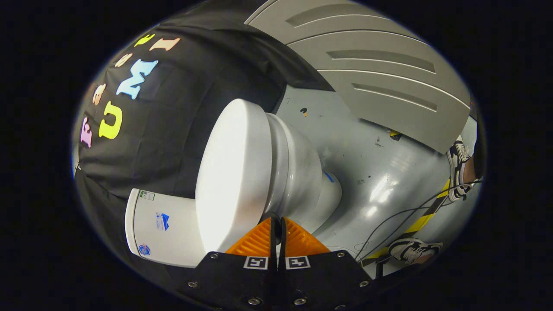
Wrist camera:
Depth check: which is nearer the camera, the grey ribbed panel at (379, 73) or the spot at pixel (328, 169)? The grey ribbed panel at (379, 73).
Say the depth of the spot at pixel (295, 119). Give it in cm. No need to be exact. Approx. 75 cm.
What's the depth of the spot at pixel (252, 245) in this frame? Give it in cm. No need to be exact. Approx. 9 cm.
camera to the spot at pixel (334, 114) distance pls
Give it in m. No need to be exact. Approx. 0.57 m.
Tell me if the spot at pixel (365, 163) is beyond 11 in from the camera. Yes.
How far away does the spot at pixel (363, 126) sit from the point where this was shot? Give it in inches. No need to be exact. Approx. 18 in.
